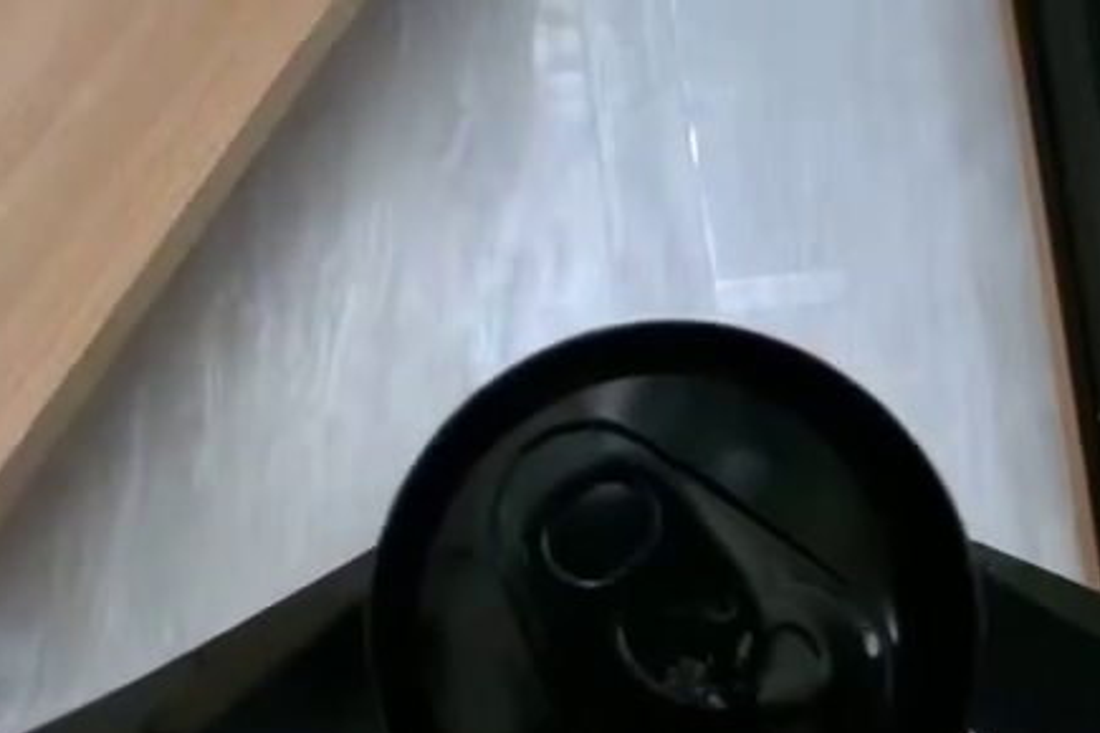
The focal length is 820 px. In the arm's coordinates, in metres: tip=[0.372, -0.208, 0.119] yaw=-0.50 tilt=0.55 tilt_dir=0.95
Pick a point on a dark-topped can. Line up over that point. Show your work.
Dark-topped can: pixel (668, 607)
Spot straight below the gripper: (667, 591)
Error right in the picture ≈ -0.004 m
Error up in the picture ≈ -0.002 m
Picture right, in the arm's axes = (cos(yaw), sin(yaw)) = (cos(-0.50), sin(-0.50)) = (0.878, -0.479)
Picture up, in the arm's axes = (-sin(yaw), cos(yaw)) = (0.479, 0.878)
Move = error right × picture right + error up × picture up = -0.004 × (0.878, -0.479) + (-0.002) × (0.479, 0.878) = (-0.004, 0.000) m
New position = tip + move = (0.372, -0.208) + (-0.004, 0.000) = (0.368, -0.208) m
Length of the move = √((-0.004)² + 0.000²) = 0.004 m
Already lined up (within 0.02 m)? 0.004 < 0.02, so yes
